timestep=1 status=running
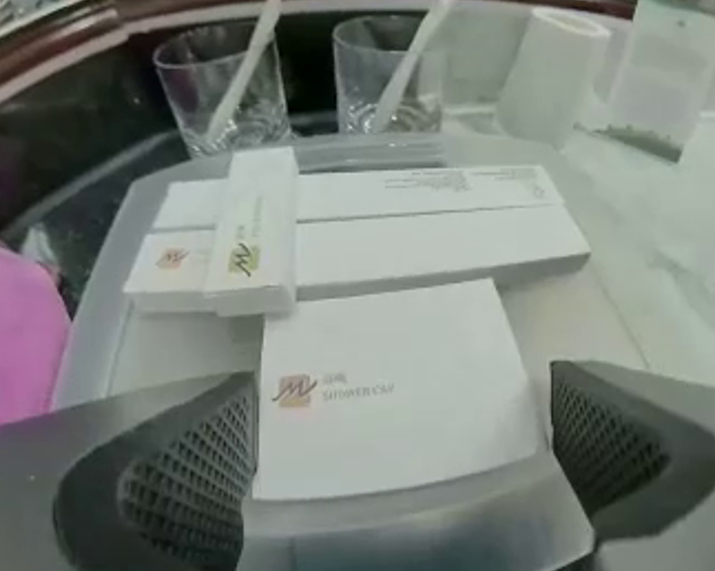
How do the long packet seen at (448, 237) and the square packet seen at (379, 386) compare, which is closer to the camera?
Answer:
square packet
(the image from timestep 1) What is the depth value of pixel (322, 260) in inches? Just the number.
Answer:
5
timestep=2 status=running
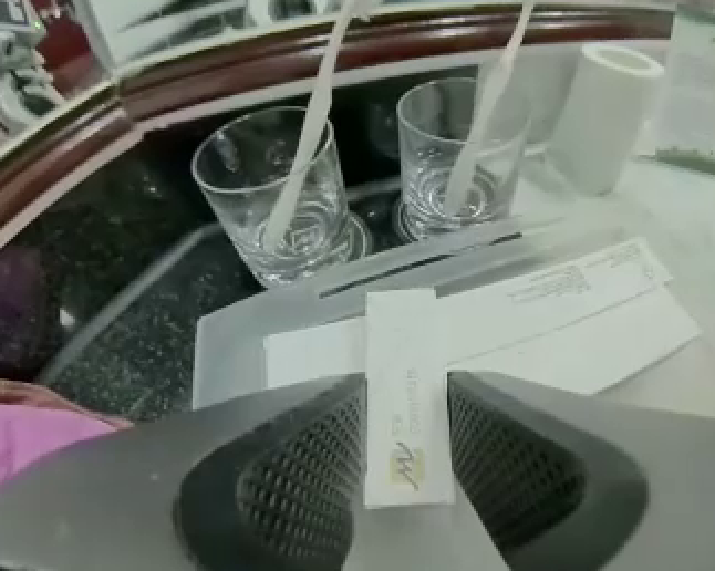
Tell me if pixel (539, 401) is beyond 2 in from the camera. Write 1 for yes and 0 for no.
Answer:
1
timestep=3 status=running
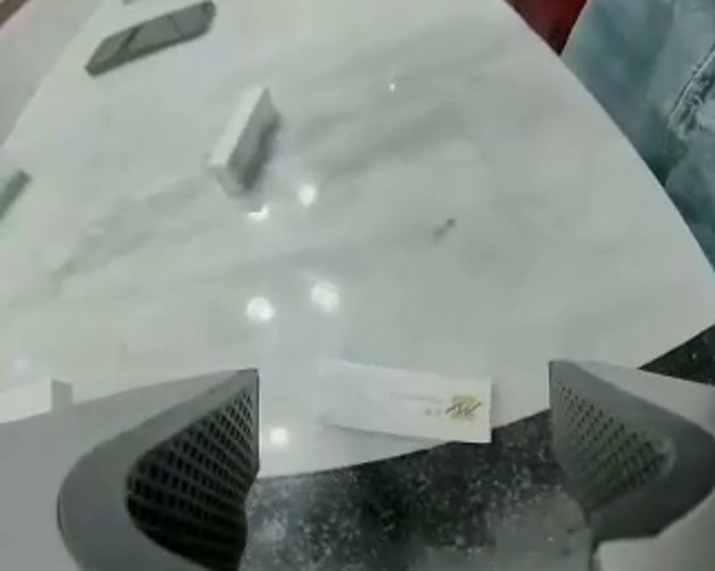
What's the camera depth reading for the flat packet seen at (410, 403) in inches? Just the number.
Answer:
5
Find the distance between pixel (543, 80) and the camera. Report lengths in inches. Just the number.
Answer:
7
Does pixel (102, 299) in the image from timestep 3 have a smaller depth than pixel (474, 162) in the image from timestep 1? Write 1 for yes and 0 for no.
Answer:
0
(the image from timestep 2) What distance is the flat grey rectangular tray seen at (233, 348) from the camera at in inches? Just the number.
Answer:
6
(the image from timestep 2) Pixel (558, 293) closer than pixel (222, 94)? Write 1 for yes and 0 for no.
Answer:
1
